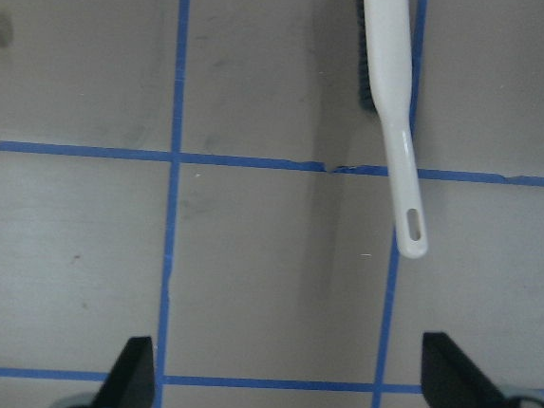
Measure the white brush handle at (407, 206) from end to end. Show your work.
Physical size ~ 12.1 cm
Opposite edges: (397, 123), (414, 257)
Size in the image = sqrt((414 - 397)**2 + (257 - 123)**2) = 135 px
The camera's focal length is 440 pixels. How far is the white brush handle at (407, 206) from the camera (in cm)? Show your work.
Distance = focal length * physical size / size in the image = 440 * 12.1 / 135 = 39.4 cm
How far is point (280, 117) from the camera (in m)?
0.45
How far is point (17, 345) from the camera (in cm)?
45.9
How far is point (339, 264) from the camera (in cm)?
46.7
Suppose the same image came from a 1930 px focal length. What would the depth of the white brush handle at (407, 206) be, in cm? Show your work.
Distance = focal length * physical size / size in the image = 1930 * 12.1 / 135 = 173.0 cm
